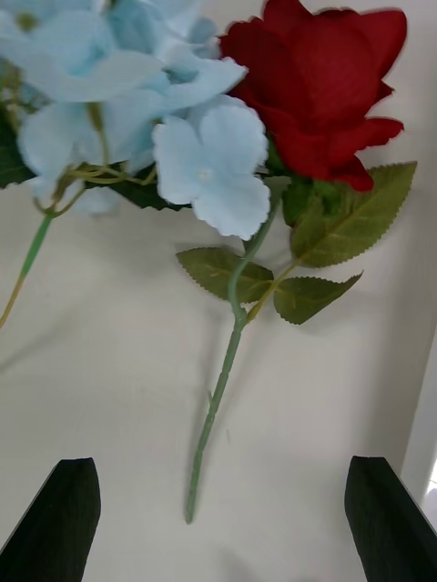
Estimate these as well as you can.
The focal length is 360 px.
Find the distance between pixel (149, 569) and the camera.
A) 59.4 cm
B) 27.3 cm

B

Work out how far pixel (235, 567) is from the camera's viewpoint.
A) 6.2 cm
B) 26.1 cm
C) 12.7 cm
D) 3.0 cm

B

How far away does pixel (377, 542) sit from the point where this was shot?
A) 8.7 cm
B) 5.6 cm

A

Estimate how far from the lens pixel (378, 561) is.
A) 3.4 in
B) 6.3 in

A

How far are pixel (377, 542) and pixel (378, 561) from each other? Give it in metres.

0.004 m

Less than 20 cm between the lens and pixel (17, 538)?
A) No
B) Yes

B

